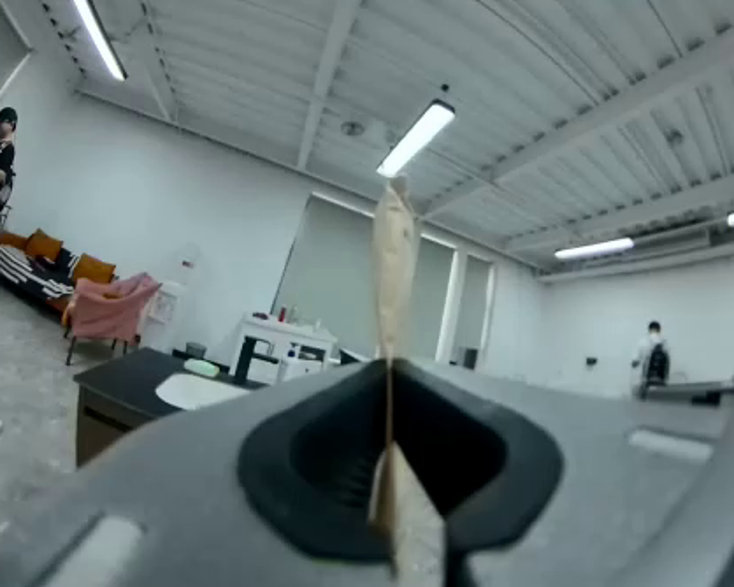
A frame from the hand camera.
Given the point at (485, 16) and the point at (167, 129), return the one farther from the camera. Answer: point at (167, 129)
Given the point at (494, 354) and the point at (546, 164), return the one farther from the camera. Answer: point at (494, 354)
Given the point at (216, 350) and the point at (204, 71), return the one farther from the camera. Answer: point at (216, 350)
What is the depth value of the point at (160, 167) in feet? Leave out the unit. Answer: 8.6
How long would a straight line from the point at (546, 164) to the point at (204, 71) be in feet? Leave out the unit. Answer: 11.5
